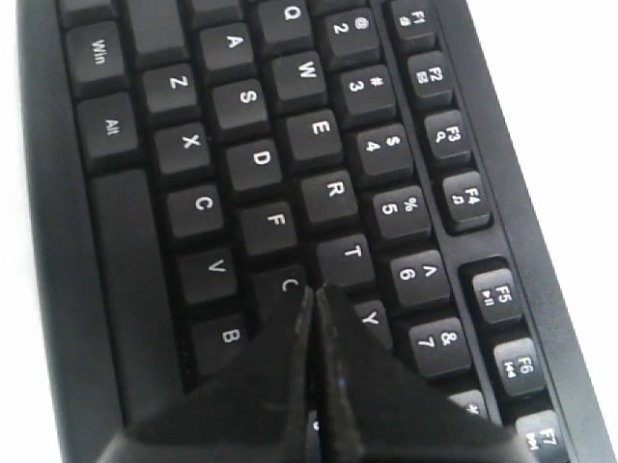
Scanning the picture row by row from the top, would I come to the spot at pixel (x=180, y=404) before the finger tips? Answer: no
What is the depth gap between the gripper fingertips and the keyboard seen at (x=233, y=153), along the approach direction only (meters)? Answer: 0.033
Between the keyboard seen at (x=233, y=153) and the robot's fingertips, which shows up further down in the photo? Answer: the robot's fingertips
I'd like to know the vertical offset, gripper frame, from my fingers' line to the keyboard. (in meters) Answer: 0.042 up
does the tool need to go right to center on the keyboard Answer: no
